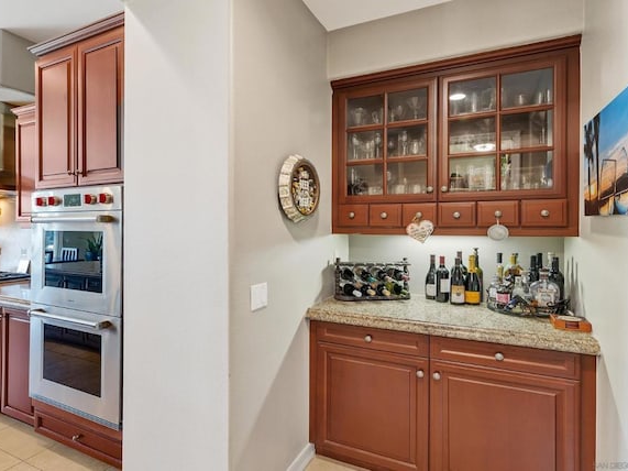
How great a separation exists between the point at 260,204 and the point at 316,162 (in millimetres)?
694

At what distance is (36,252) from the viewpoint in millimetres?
2150

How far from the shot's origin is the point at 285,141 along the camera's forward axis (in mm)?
1905

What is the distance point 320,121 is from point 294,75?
0.39m

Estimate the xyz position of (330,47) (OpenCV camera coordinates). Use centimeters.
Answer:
(11, -126, 237)

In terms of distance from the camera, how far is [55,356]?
208cm

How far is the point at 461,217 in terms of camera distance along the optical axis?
84.8 inches

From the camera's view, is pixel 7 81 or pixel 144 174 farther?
pixel 7 81

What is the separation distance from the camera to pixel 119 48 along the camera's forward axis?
6.20 feet

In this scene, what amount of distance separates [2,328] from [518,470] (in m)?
3.33

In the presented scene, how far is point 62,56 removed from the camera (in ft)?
6.86

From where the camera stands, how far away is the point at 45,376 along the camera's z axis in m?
2.13

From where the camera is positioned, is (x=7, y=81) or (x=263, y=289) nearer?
(x=263, y=289)

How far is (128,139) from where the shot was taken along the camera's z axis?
174cm

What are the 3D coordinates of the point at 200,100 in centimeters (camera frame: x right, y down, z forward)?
(-50, -60, 154)

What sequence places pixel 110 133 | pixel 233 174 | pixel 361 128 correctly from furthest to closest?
pixel 361 128
pixel 110 133
pixel 233 174

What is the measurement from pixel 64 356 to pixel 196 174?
1.47 metres

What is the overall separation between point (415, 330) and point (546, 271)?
0.81 meters

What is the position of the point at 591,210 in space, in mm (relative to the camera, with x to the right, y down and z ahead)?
(1215, -109, 1593)

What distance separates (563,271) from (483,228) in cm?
58

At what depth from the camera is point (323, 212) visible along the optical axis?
237cm

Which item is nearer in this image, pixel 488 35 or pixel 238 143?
pixel 238 143

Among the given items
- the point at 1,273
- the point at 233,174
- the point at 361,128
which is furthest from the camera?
the point at 1,273
